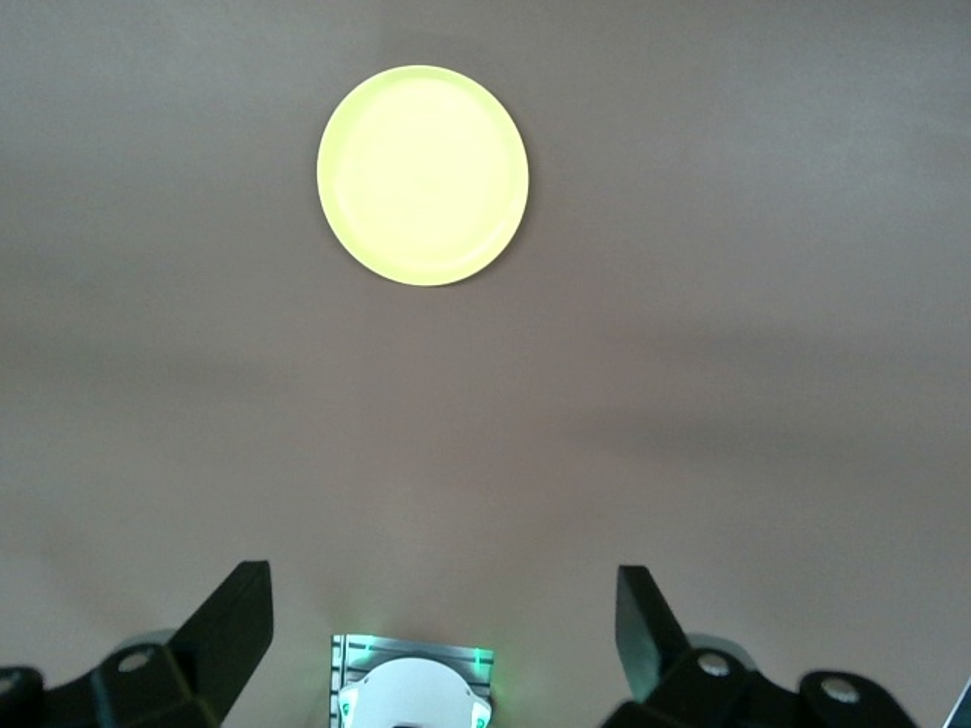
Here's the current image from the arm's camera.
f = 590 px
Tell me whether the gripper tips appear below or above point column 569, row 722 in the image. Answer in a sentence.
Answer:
The gripper tips appear above point column 569, row 722 in the image.
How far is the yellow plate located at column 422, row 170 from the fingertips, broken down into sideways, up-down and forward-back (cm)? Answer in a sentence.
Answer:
In the tool frame, the yellow plate located at column 422, row 170 is offset from the fingertips by 4.5 centimetres left, 19.1 centimetres up and 38.3 centimetres forward.
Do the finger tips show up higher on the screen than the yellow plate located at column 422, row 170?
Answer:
No.
